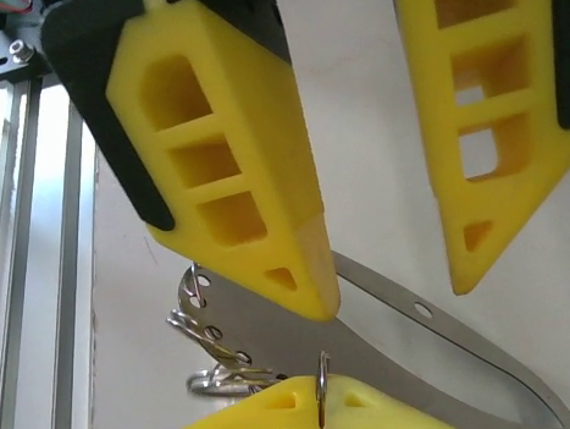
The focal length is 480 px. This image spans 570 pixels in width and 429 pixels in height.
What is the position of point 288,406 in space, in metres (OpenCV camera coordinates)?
(0.001, 0.032, 0.080)

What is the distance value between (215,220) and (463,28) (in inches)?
2.02

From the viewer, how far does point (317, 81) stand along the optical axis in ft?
0.815

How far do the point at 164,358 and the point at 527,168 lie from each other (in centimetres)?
18.1

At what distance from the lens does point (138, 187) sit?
0.085 metres

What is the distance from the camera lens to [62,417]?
0.216m

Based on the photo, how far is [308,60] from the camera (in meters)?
0.255

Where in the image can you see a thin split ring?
(324, 373)

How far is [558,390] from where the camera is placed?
0.547 feet

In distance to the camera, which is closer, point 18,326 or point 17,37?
point 18,326

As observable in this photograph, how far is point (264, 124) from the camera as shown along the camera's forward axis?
0.285 feet

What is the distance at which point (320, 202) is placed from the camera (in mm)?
113

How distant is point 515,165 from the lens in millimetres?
77

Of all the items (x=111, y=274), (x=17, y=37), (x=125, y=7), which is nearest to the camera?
(x=125, y=7)

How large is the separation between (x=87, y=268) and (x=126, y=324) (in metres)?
0.039

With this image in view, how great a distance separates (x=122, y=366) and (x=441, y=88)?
0.196 meters

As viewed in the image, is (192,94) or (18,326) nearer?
(192,94)

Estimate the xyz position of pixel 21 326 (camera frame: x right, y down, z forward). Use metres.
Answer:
(-0.129, 0.055, 0.241)
